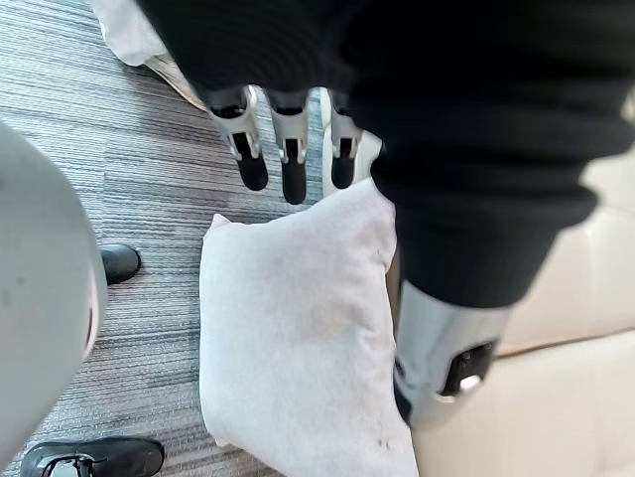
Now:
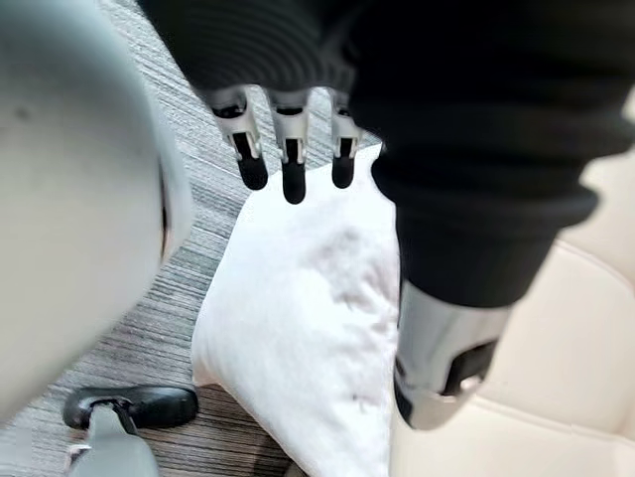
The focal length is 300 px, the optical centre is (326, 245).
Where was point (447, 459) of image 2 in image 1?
hidden
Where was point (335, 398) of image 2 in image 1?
[352, 215]
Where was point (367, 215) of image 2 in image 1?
hidden
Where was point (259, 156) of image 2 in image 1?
on the gripper
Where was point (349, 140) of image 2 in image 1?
on the gripper
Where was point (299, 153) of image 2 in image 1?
on the gripper
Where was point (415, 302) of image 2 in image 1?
on the gripper
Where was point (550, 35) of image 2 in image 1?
on the gripper
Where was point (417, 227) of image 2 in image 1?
on the gripper
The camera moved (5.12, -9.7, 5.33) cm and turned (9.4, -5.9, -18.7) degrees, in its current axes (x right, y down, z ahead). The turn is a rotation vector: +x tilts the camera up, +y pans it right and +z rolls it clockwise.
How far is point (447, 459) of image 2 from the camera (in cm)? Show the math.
In image 1: hidden, so can't triangulate
Depth ≈ 26.7 cm
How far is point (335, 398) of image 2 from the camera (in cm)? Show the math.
In image 1: (352, 215)
Lens distortion: small
Corrected for the turn = (352, 215) rotated by (-9.4, 5.9, 18.7) degrees = (383, 279)
Disparity in y = 279 − 398 = -119 px
Pixels from centre = 279 − 245 = 34 px
Depth = (focal length × move down − pixels from centre × move ahead) ÷ disparity = (300 × (-9.7) − 34 × 5.33) ÷ (-119) = (-2910 − 181.22) ÷ (-119) = -3091.22 ÷ (-119) = 26.0 cm
